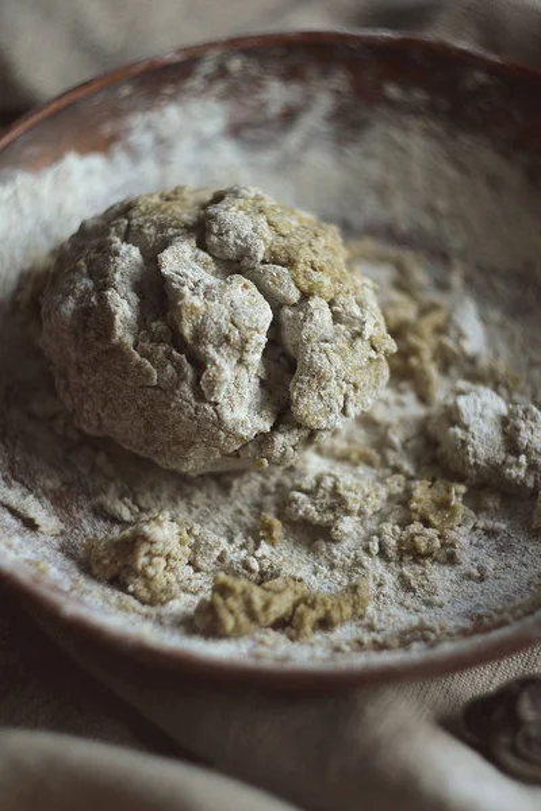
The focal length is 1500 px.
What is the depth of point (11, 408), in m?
0.54
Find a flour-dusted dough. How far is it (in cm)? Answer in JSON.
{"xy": [211, 330], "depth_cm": 49.3}
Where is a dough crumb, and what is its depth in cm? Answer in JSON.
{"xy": [276, 607], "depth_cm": 48.5}
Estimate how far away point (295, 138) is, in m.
0.60
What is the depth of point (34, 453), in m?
0.53
